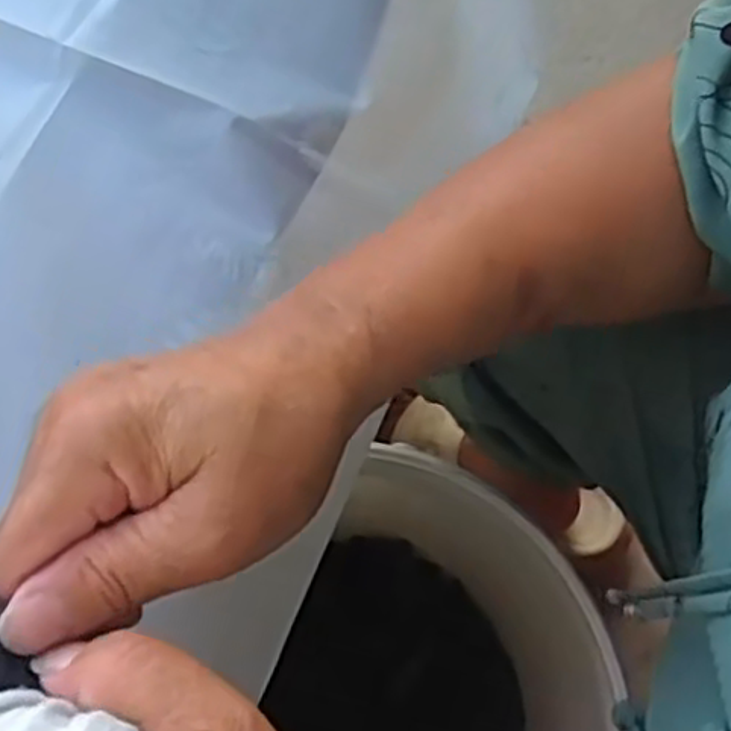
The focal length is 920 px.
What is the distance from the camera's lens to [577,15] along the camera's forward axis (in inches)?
37.76

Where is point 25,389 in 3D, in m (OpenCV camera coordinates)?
(-0.119, 0.007, 0.325)

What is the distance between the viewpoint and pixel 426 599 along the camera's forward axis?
2.343 ft

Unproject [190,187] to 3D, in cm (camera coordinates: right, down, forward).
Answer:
(-6.6, -6.7, 33.8)

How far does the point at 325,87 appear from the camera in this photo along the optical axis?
0.352 m

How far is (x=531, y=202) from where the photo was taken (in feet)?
1.009

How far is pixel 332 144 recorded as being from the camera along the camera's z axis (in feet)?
1.150

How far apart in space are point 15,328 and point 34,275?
0.80 inches

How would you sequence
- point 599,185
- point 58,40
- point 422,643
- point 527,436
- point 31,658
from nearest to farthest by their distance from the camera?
point 31,658 < point 599,185 < point 58,40 < point 527,436 < point 422,643

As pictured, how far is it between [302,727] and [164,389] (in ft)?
1.696

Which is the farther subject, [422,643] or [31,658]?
[422,643]

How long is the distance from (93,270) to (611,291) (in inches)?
7.43

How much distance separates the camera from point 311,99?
1.150 feet

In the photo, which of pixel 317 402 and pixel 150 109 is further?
pixel 150 109

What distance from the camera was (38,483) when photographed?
234 mm

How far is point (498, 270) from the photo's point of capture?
286 millimetres

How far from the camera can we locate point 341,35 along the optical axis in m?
0.355

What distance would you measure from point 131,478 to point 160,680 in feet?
0.152

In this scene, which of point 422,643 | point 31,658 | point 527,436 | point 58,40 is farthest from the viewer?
point 422,643

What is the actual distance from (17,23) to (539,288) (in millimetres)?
231

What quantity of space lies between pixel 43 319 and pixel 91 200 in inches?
1.86

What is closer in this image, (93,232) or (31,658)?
(31,658)

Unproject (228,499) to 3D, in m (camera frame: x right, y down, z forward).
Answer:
(-0.034, 0.032, 0.237)
